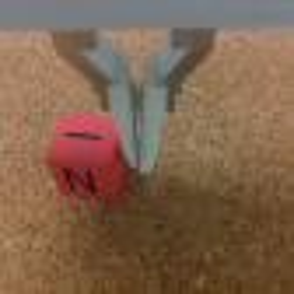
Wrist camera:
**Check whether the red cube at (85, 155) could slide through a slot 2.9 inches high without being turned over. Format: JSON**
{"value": true}

